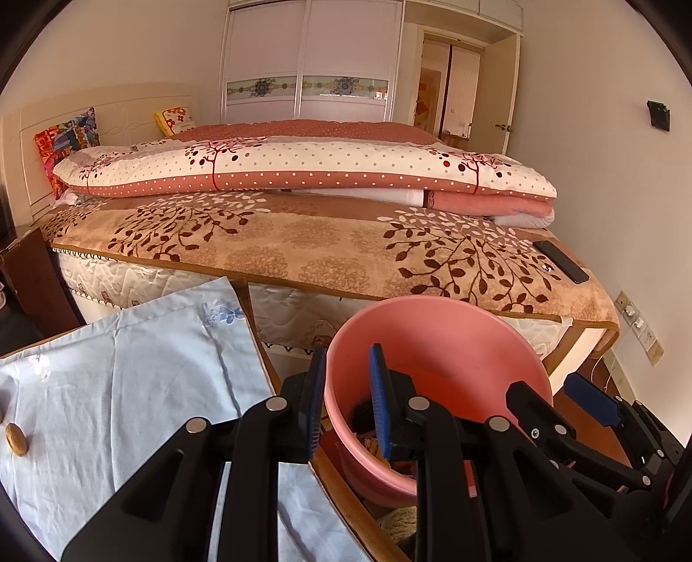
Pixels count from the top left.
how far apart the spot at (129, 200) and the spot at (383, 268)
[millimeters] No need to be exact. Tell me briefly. ~759 millimeters
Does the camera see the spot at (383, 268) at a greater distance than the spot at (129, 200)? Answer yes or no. no
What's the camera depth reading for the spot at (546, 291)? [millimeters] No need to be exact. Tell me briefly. 380 millimeters, roughly.
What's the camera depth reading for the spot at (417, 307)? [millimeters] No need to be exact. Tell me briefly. The camera is 299 millimeters from the spot at (417, 307).
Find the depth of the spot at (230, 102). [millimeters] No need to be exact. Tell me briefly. Somewhere near 2098 millimeters.
